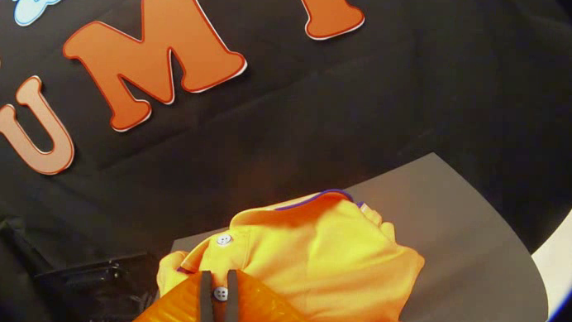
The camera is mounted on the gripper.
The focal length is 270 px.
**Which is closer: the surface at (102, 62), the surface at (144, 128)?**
When the surface at (102, 62) and the surface at (144, 128) are compared by distance to the camera, the closer is the surface at (102, 62).

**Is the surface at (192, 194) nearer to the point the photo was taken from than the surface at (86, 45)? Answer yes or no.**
no

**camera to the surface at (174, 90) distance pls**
From the lens, the surface at (174, 90) is about 54.8 cm away.

